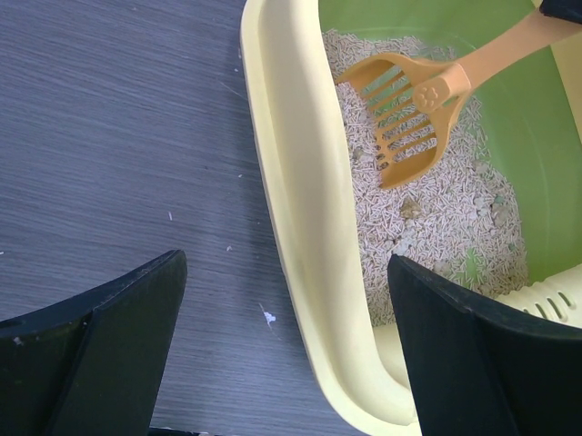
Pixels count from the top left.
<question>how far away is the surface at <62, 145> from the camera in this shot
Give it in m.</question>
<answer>0.289 metres or so.</answer>
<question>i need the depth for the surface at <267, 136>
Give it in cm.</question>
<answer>Around 24.0 centimetres.</answer>
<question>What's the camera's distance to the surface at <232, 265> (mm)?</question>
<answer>Approximately 304 millimetres.</answer>
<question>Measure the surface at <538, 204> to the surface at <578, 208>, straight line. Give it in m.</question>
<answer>0.042 metres or so.</answer>
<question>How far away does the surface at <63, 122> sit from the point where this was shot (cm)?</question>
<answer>About 29.2 centimetres.</answer>
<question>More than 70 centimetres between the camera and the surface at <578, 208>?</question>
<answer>no</answer>
